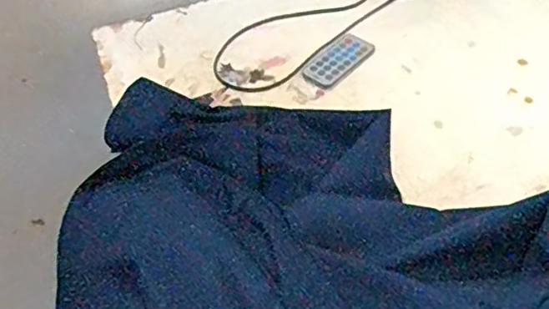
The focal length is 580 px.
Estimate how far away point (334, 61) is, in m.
0.629
